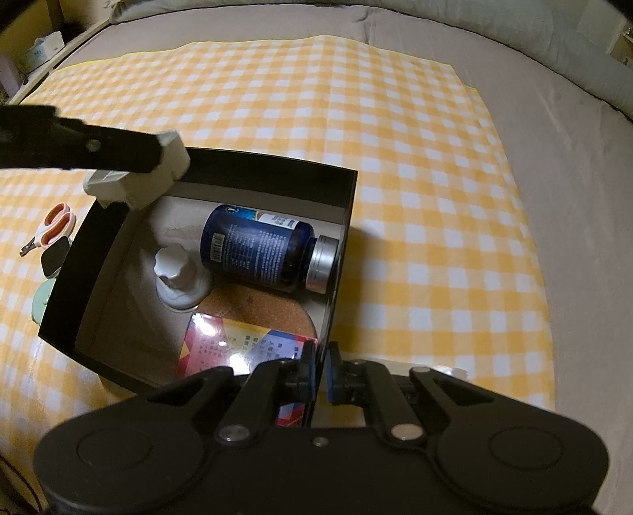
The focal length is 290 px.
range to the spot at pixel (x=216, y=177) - 25.5cm
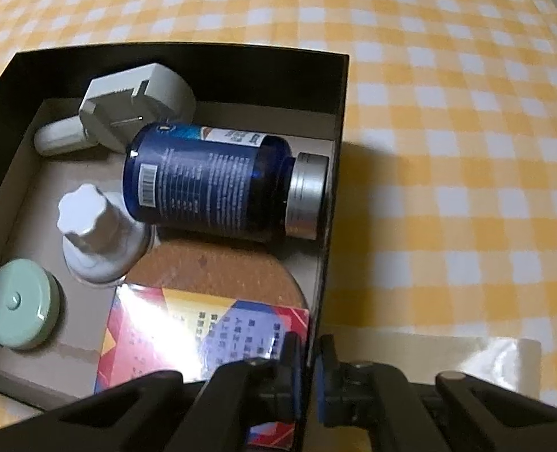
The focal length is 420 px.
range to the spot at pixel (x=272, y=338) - 16.1cm
